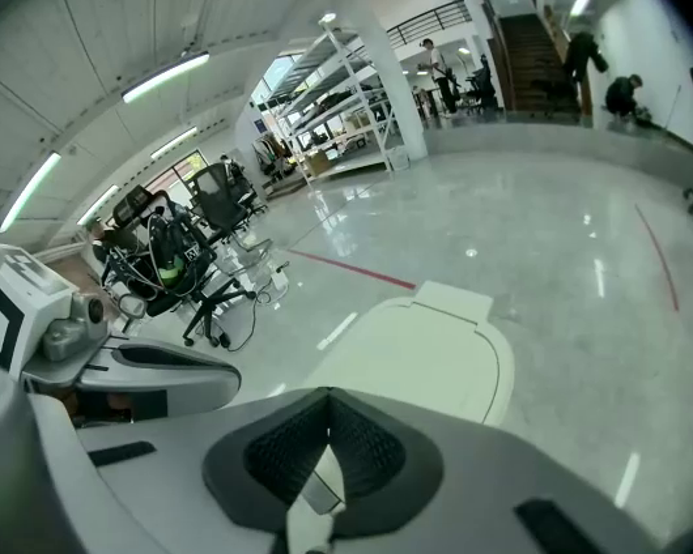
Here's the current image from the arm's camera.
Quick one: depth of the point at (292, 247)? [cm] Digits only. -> 172.3
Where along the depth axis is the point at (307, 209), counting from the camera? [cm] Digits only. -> 252.7
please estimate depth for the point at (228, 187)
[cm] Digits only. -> 168.2
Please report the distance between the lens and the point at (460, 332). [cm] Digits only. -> 21.1
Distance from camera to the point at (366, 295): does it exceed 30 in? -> yes
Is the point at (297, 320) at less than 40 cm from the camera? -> no
